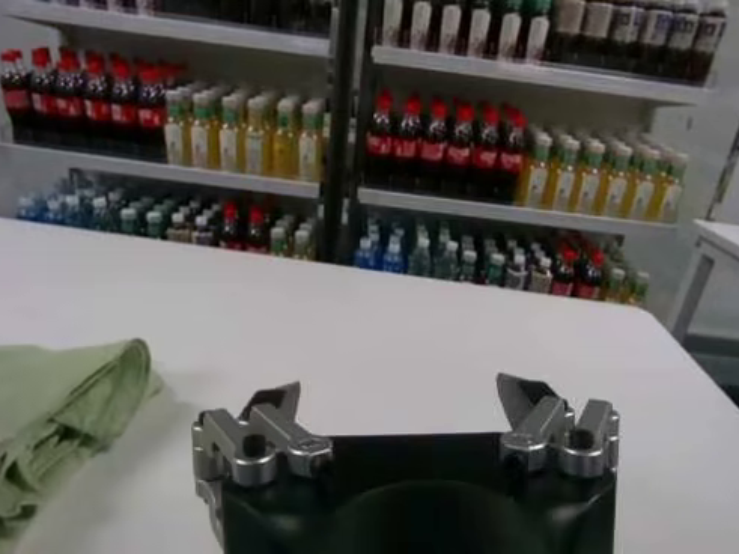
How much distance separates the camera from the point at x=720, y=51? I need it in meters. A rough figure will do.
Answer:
1.22 m from the camera.
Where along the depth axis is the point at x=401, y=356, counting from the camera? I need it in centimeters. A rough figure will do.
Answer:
Depth: 50 cm.
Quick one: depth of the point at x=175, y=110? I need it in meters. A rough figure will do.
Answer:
1.35 m, roughly.
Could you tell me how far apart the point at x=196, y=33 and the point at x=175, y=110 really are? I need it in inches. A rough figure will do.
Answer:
Straight line: 8 in.
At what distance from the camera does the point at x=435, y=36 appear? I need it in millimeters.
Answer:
Close to 1265 mm.
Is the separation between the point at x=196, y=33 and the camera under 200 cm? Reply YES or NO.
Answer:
YES
